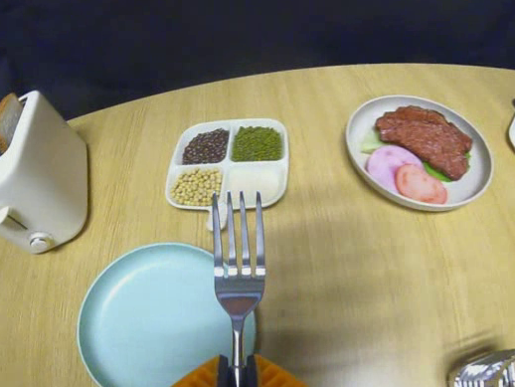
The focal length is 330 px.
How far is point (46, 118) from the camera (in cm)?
38.7
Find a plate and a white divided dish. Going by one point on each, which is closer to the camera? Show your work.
Plate: at (465, 190), depth ~ 33.1 cm
White divided dish: at (250, 177), depth ~ 40.4 cm
Comparison: 33.1 < 40.4
Answer: plate
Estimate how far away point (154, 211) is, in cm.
42.6
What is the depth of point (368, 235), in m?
0.344
